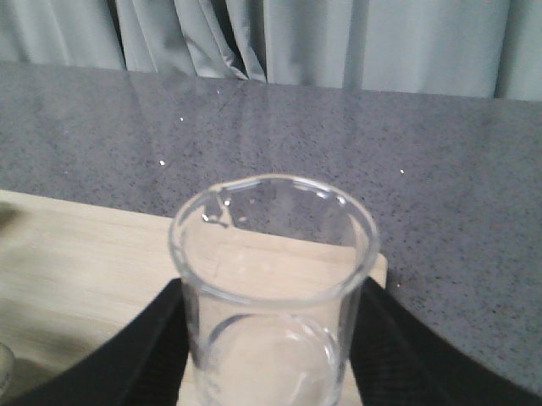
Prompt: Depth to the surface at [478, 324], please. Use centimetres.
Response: 25.0 cm

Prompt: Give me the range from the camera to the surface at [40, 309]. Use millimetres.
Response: 251 mm

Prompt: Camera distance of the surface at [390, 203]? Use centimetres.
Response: 35.1 cm

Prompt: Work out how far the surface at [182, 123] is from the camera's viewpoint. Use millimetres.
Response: 489 mm

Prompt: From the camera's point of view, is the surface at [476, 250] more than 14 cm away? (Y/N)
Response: Y

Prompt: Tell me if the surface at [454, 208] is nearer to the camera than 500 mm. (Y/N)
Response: Y

